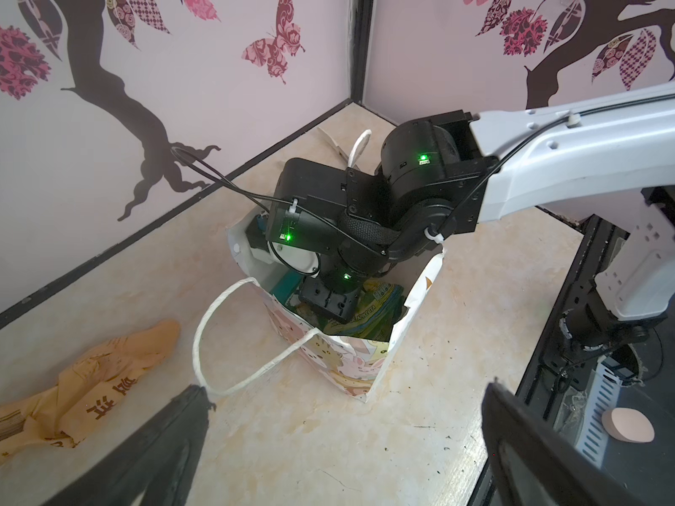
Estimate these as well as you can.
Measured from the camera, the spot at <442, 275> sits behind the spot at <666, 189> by 30.9 cm.
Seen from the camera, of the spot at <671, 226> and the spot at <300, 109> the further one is the spot at <300, 109>.
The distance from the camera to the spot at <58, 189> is 48.3 cm.
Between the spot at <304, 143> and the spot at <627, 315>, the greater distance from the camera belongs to the spot at <304, 143>.
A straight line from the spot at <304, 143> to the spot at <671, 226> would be 69.6 cm long.
